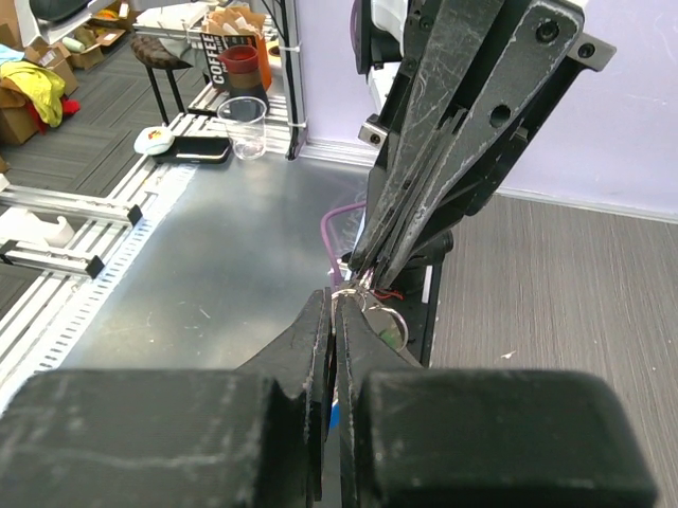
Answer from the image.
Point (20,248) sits 64 centimeters from the camera.
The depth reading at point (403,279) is 58 centimeters.
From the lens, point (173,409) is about 3 centimeters away.
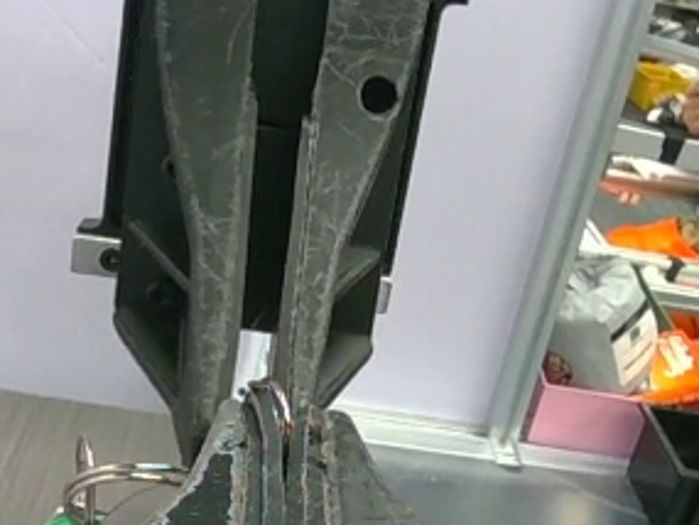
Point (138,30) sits 21 centimeters from the camera.
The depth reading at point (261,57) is 20 centimeters.
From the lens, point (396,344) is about 93 centimeters away.
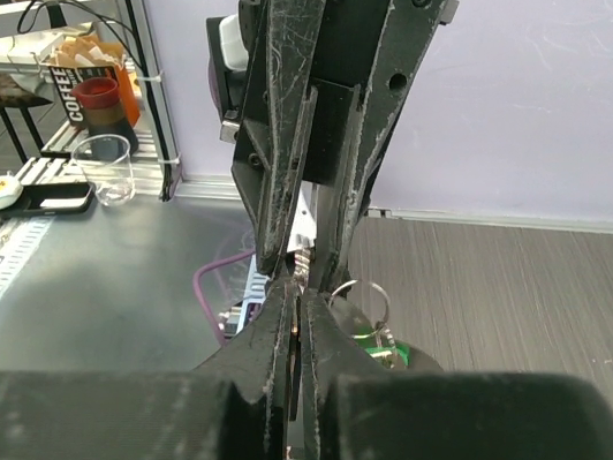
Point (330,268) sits 16 centimeters from the camera.
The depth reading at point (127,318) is 59 centimeters.
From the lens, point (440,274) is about 66 centimeters away.
